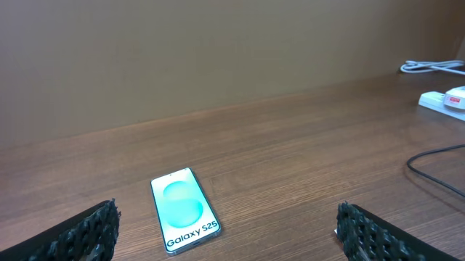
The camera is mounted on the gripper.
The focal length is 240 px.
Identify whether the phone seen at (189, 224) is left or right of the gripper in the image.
Left, that's it.

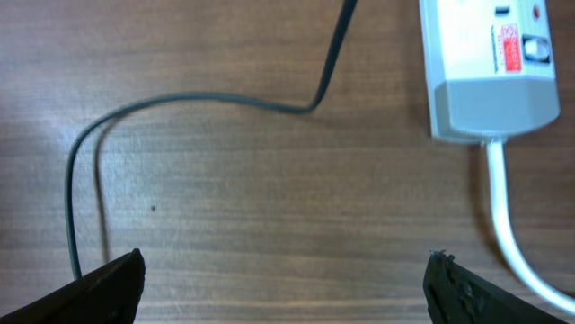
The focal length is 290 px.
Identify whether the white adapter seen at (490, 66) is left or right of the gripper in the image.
Right, that's it.

